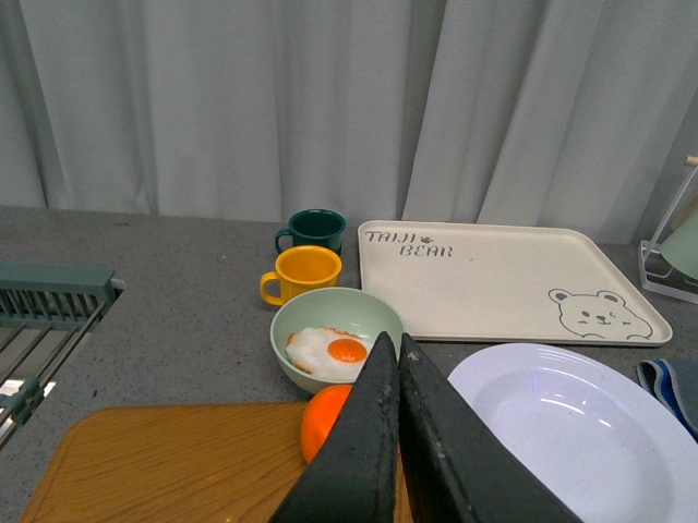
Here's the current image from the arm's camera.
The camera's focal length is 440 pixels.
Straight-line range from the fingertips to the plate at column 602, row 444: 396 millimetres.
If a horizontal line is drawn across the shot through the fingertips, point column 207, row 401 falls below it.
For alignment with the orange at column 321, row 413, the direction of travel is left.
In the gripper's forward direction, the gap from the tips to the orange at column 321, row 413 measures 149 millimetres.
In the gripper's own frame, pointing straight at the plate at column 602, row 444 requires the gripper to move down.
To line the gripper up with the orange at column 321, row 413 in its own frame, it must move 191 millimetres down.
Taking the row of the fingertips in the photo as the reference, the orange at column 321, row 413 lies below it.
